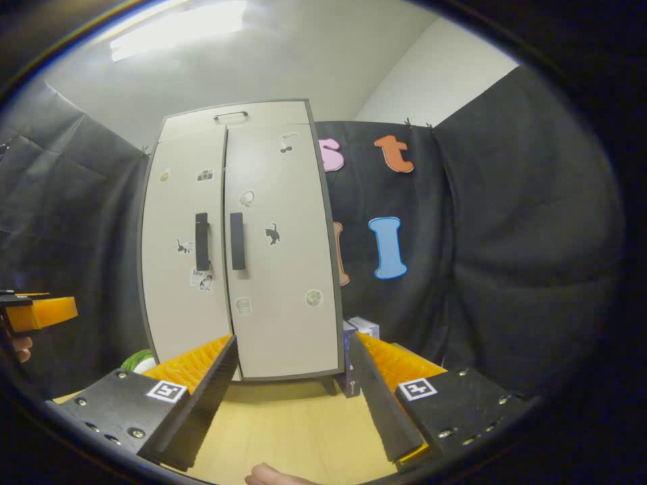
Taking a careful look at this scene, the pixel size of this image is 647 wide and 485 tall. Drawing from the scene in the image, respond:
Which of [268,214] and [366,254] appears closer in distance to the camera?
[268,214]

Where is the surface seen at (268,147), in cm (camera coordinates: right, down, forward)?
(-15.2, -31.8, 56.7)

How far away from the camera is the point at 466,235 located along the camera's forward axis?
97.6 centimetres

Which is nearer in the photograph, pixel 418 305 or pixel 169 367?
pixel 169 367

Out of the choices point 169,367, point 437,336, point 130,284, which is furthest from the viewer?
point 437,336

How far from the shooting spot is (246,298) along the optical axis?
1.582 feet

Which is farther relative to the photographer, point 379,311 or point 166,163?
point 379,311

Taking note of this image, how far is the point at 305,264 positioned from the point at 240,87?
92.87 inches

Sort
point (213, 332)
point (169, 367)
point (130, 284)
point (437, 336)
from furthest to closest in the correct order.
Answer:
point (437, 336) > point (130, 284) > point (213, 332) > point (169, 367)

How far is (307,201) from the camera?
56.3 cm

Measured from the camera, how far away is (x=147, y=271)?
42.2 cm

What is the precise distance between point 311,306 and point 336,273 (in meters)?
0.117

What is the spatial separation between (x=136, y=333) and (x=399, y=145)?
1.837 m

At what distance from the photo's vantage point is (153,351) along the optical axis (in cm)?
38.2

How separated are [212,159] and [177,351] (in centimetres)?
60.9

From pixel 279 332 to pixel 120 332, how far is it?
83.8 centimetres

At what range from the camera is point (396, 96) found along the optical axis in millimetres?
1590

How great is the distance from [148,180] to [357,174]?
0.913 m

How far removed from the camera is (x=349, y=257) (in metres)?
0.969

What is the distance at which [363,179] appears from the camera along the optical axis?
103.9cm

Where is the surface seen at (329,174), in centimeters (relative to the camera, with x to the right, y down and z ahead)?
(3.6, -38.2, 102.2)

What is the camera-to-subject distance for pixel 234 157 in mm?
538

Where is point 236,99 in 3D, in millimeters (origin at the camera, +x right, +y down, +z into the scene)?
(-895, -1851, 1785)
